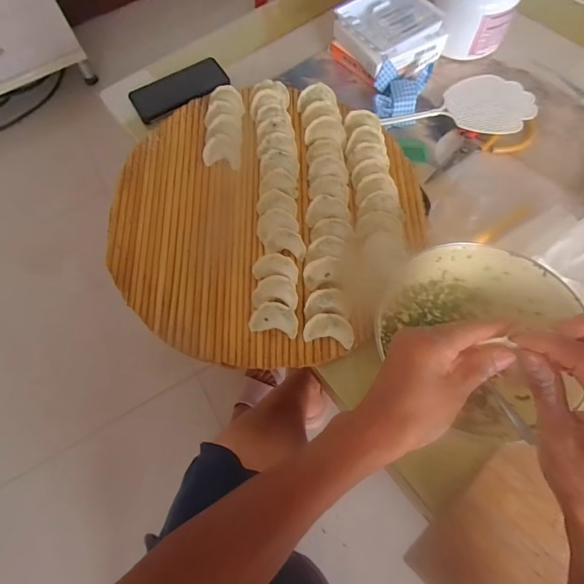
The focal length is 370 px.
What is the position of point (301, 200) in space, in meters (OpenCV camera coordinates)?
(0.011, -0.124, 0.517)

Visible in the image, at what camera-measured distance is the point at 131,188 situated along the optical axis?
1.702 feet

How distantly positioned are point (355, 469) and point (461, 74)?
67.7cm

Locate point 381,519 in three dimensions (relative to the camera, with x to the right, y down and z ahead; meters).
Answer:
(0.186, 0.477, 0.786)

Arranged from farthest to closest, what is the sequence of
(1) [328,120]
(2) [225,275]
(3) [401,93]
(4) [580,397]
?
(3) [401,93] → (1) [328,120] → (2) [225,275] → (4) [580,397]

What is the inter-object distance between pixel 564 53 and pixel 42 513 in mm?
1392

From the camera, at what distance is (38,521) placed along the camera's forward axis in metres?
0.79

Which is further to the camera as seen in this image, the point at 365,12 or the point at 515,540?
the point at 365,12

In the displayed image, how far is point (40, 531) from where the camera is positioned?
0.80 m

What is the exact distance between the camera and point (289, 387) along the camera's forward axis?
56.2cm

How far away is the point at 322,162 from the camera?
51.6 centimetres

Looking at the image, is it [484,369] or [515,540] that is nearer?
[484,369]

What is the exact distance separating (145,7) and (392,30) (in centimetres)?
146.0

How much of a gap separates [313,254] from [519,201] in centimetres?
28.9

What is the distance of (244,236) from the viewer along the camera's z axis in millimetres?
496

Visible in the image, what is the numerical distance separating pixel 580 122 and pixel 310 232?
46.0 cm

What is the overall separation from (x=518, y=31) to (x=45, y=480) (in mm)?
1317

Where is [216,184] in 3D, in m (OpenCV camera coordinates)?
(-0.108, -0.153, 0.532)

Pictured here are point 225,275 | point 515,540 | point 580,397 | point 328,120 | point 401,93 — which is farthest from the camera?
point 401,93

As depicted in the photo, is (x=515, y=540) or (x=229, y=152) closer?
(x=515, y=540)

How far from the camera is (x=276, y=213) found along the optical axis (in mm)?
485

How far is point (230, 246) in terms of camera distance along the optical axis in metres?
0.49

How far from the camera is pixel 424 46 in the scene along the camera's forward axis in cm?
62.4
